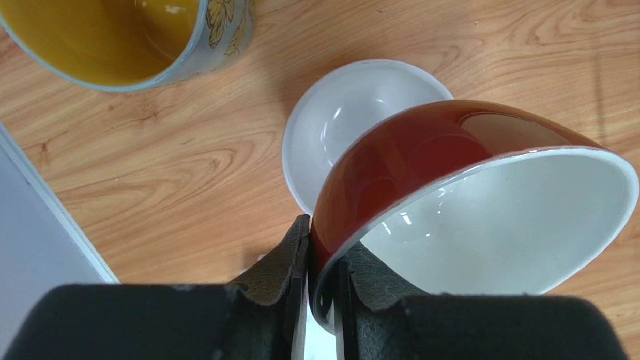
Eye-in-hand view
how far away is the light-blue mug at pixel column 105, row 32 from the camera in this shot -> around 7.1 in
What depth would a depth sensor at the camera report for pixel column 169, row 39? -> around 9.3 in
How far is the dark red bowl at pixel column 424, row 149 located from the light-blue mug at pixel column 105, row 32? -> around 7.2 in
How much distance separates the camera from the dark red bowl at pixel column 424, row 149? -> around 3.6 in
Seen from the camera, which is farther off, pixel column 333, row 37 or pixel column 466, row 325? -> pixel column 333, row 37
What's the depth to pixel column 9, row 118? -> around 10.2 in
